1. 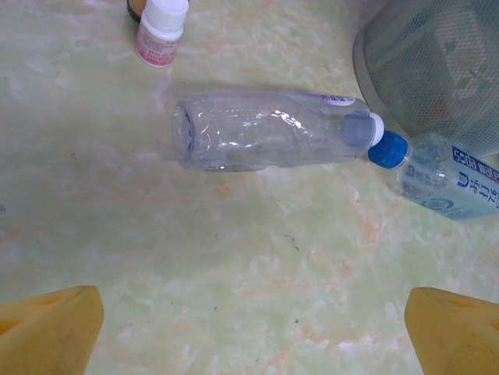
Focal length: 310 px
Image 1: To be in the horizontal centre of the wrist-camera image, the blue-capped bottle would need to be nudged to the left.
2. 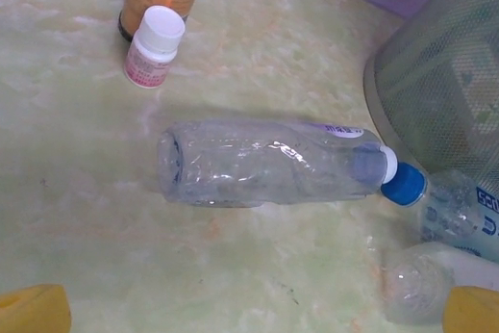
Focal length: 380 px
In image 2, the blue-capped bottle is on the right.
